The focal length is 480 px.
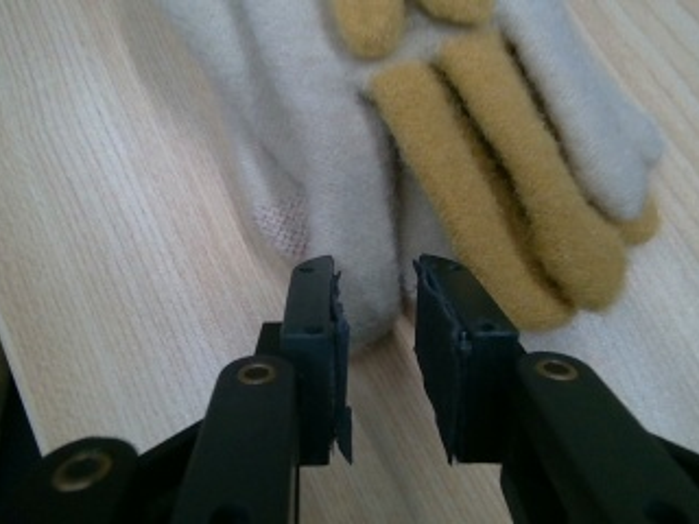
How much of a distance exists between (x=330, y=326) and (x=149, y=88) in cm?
10.4

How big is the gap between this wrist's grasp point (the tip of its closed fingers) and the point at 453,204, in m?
0.029

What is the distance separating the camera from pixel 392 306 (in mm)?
116

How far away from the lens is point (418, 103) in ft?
0.388

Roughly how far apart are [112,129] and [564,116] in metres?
0.124

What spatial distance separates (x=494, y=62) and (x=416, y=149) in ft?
0.098

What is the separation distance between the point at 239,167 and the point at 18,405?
0.123 meters

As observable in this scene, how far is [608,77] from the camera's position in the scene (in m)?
0.137

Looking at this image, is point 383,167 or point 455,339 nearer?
point 455,339

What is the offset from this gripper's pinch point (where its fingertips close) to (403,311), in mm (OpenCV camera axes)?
(8, 6, 12)

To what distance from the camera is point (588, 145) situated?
118mm

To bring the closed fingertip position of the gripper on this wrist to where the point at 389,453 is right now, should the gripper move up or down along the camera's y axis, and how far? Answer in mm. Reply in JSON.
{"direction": "down", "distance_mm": 42}

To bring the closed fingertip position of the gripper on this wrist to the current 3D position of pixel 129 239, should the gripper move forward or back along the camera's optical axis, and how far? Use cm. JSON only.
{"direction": "forward", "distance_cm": 1.8}

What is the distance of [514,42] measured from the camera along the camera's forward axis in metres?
0.122

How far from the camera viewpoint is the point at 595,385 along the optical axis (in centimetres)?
6.4

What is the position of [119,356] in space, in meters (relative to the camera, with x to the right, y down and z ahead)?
(-0.062, 0.025, 0.125)

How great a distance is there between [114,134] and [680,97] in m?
0.163

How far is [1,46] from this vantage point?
0.141 meters

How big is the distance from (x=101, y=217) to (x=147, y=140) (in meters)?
0.026

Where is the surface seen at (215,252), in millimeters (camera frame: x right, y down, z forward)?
(-37, -3, 130)

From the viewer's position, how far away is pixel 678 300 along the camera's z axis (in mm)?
127

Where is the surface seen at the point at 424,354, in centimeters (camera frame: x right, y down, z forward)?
(1.4, 1.7, 9.0)

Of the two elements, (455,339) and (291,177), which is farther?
(291,177)

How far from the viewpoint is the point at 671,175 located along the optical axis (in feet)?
0.438

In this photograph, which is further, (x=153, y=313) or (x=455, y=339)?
(x=153, y=313)
